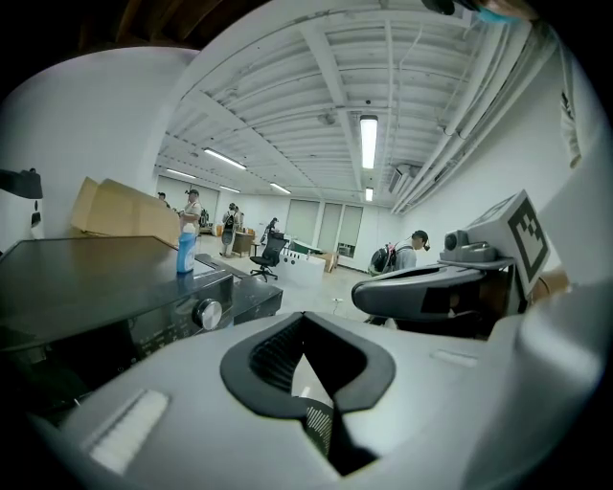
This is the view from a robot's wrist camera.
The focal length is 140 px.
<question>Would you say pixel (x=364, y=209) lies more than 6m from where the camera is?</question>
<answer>no</answer>
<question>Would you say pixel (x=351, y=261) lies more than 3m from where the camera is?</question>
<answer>yes</answer>
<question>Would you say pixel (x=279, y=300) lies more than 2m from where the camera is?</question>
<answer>no</answer>
